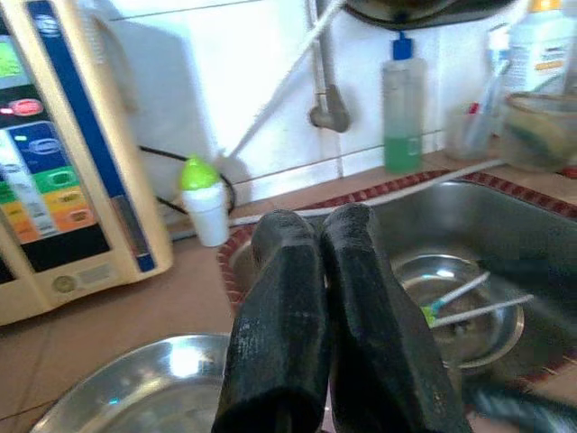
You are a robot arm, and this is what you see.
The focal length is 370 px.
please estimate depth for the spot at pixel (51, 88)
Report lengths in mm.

Somewhere near 291 millimeters.

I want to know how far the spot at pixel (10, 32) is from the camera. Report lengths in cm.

About 27.0 centimeters from the camera.

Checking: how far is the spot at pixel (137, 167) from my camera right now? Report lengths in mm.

I'd estimate 357 millimeters.

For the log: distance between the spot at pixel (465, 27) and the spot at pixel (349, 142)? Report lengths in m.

Straight line: 0.270 meters.

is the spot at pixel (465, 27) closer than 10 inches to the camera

no

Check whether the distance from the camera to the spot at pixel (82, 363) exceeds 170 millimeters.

yes

